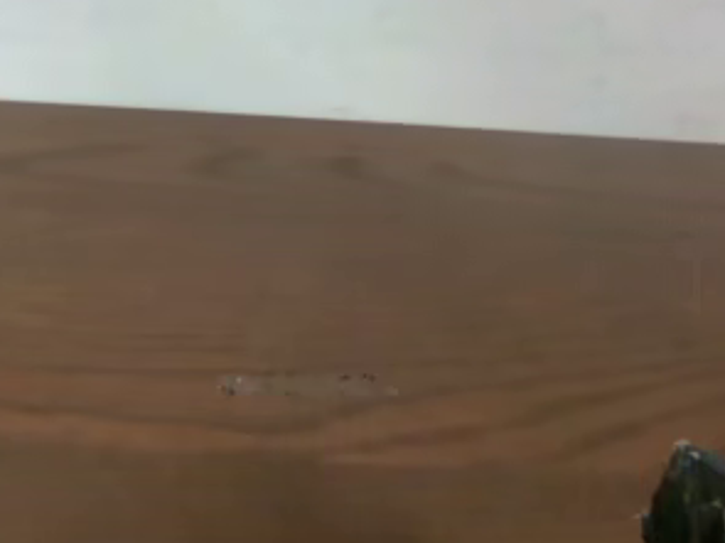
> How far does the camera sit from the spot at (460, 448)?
35.2 cm
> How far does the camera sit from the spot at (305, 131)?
61.0 cm
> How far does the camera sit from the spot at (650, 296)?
47.7 cm
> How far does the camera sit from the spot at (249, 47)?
55.5 cm
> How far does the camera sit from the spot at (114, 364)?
36.1 cm
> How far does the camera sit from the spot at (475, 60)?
58.7 cm
